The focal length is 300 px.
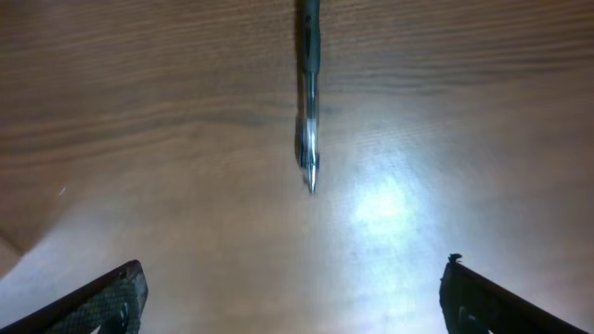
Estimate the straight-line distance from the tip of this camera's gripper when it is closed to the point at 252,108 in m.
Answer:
0.132

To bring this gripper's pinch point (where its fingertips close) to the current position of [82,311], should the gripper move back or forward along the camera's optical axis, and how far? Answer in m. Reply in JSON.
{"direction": "back", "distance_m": 0.027}

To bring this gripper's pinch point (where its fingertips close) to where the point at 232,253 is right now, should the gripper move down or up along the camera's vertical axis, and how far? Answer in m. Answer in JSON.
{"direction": "down", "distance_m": 0.039}

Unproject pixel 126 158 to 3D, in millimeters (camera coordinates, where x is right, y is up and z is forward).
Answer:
(-115, 5, 206)

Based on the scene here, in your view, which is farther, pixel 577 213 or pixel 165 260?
pixel 577 213

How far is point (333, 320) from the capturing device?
308mm

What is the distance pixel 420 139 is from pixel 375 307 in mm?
184

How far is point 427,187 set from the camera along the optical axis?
0.806 ft

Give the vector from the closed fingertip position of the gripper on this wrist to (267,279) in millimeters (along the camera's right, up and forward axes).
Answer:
(-24, -68, 177)

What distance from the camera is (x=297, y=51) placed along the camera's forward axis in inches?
7.39

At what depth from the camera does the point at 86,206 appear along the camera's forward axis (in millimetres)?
219

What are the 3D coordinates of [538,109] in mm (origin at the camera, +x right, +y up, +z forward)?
(184, 43, 224)

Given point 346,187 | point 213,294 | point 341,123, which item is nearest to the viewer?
point 341,123

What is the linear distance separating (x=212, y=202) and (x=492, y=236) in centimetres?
25.5

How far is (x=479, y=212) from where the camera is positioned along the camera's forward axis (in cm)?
26.4

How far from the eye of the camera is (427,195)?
24.9 centimetres

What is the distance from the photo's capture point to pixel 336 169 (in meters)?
0.229

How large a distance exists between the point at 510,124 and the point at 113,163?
0.292 meters

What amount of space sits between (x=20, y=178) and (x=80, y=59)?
0.322ft

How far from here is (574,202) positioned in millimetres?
272

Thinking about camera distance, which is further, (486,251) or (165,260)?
(486,251)

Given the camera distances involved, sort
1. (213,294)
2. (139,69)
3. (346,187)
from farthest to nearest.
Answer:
(213,294) → (346,187) → (139,69)

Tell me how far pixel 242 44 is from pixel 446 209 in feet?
0.692

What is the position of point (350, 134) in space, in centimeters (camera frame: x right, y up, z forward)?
(4.0, 2.2, 21.7)

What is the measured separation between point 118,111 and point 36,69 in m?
0.048

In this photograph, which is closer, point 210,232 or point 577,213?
point 210,232

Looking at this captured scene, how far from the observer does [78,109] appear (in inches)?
7.42
